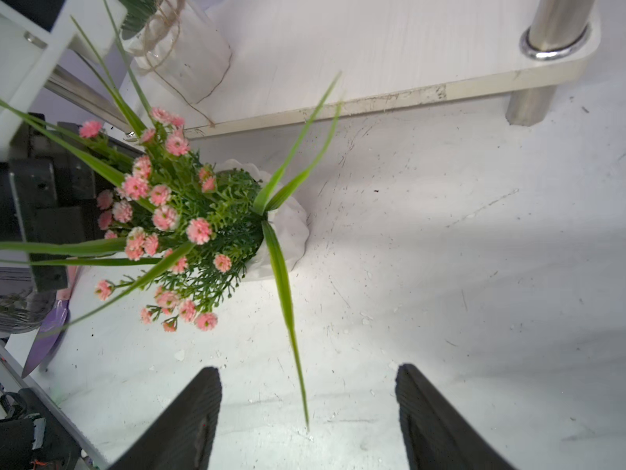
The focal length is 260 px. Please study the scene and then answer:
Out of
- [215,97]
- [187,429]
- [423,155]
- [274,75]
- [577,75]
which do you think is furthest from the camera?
[215,97]

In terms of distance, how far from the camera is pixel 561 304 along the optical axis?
17.3 centimetres

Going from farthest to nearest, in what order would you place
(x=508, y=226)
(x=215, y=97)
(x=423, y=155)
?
1. (x=215, y=97)
2. (x=423, y=155)
3. (x=508, y=226)

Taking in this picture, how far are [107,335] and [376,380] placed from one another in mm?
375

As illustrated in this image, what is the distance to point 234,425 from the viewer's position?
9.57 inches

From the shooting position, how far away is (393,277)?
0.221 metres

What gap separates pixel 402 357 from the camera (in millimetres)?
202

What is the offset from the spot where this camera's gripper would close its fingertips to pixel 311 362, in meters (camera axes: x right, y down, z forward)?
(0.001, 0.054, 0.134)

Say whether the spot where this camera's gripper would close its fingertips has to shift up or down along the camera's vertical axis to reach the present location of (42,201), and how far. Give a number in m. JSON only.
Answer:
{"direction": "up", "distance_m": 0.063}

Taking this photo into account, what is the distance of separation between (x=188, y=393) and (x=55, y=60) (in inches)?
5.99

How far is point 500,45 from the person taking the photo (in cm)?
17.1

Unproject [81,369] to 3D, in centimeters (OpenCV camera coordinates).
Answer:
(-33.0, 17.9, 36.7)

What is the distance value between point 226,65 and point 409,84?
226 mm

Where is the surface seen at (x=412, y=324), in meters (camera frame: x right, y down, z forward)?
(0.076, 0.063, 0.206)

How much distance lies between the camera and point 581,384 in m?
0.160

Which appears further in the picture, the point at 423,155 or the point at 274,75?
the point at 274,75

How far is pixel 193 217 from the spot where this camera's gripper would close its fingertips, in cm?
8.5

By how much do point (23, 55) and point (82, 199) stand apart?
6.3 centimetres

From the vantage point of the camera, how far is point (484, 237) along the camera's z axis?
0.664 ft

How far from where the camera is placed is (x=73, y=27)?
11.8 cm

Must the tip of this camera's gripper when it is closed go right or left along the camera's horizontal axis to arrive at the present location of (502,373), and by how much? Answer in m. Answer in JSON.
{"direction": "right", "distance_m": 0.125}

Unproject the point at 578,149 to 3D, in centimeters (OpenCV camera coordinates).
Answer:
(19.0, -5.7, 19.3)

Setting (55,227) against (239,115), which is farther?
(239,115)

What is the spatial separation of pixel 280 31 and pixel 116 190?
24.5 cm

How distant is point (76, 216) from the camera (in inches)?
4.93

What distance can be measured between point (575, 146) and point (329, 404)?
0.257 metres

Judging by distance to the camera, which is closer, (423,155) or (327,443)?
(327,443)
